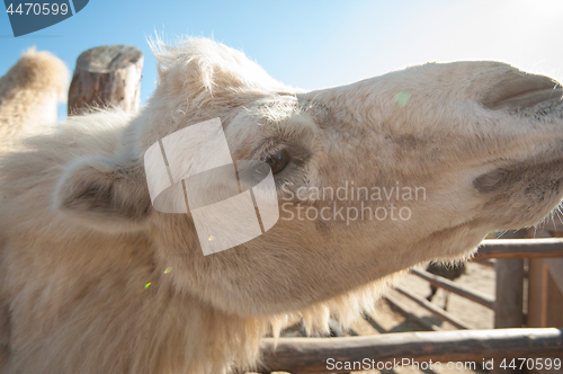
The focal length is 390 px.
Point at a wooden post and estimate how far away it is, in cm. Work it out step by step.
Pixel: (107, 79)
Edges: (69, 101), (142, 59)
Span in pixels = sqrt((142 - 69)**2 + (101 - 59)**2) = 84 px
Actual span ~ 20.0 cm
Distance from the camera = focal length * actual span / span in pixels = 390 * 20.0 / 84 = 92.9 cm
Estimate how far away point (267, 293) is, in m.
0.522
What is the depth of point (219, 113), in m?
0.530
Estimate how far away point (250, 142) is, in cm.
49.0
